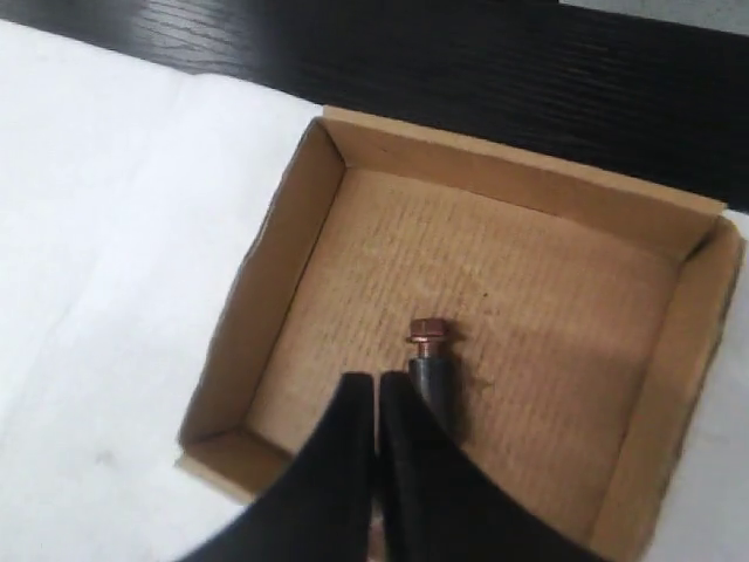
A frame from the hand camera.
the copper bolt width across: 1.6 cm
